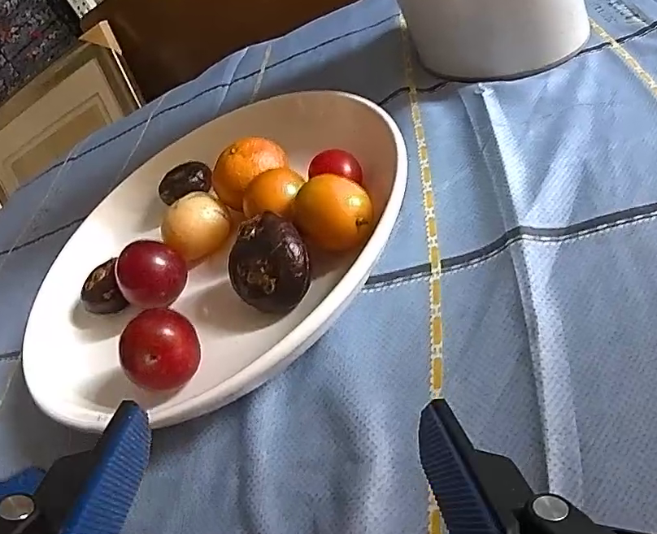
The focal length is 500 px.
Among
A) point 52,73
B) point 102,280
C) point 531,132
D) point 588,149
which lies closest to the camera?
point 588,149

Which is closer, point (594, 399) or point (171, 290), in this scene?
point (594, 399)

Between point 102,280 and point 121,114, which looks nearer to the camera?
point 102,280

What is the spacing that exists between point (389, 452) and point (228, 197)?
0.576 feet

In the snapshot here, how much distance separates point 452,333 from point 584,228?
0.08 m

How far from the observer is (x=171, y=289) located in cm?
26.8

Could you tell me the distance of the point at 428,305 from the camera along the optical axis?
8.50 inches

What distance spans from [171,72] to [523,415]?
119.1cm

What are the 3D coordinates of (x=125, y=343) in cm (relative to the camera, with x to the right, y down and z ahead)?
(-9.2, 3.5, 21.2)

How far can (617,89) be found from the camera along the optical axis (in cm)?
25.5

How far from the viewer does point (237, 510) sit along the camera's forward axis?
182 millimetres

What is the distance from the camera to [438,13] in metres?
0.30

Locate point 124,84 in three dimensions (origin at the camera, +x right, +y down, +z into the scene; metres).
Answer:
(-0.492, -0.455, 1.101)

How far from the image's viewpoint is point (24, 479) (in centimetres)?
21.7

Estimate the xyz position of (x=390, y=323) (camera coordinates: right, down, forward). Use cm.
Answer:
(2.7, 2.4, 21.7)

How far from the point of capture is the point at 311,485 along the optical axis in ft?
0.59

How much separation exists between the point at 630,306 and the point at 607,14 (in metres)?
0.28

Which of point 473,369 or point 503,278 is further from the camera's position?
point 503,278

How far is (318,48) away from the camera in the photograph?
18.85 inches

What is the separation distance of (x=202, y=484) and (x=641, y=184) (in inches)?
9.62

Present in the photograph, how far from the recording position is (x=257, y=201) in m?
0.26

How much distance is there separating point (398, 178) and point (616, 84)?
0.557 feet

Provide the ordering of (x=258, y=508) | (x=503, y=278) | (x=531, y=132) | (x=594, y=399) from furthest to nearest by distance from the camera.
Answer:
(x=531, y=132)
(x=503, y=278)
(x=258, y=508)
(x=594, y=399)
